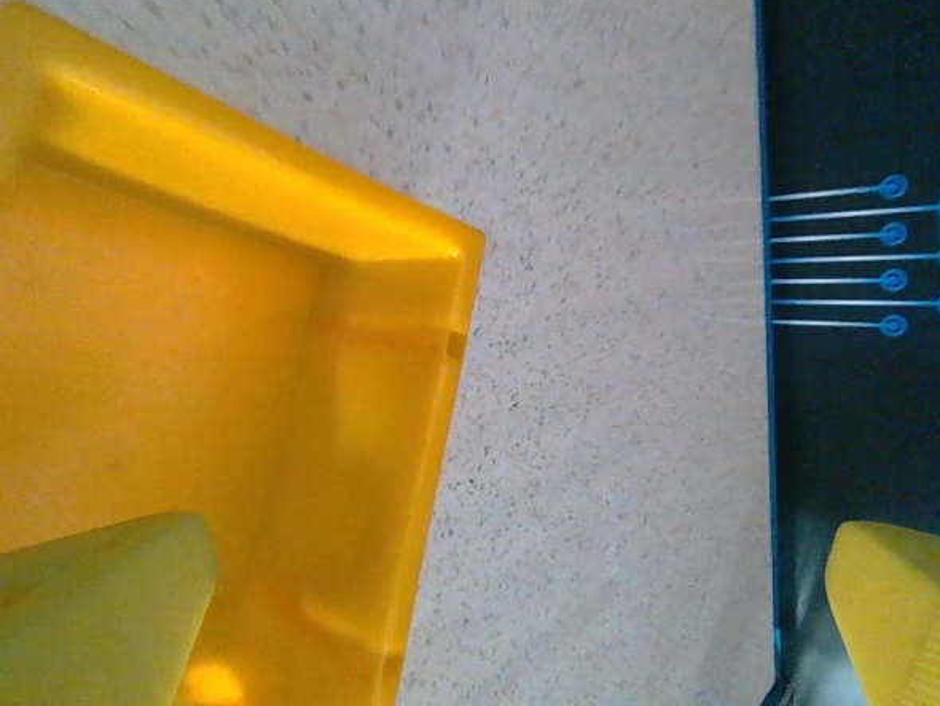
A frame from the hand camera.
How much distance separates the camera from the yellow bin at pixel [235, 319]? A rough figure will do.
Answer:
around 21 cm
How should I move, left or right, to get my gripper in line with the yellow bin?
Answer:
left
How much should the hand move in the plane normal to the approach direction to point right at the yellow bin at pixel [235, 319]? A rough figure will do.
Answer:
left 10 cm, down 2 cm
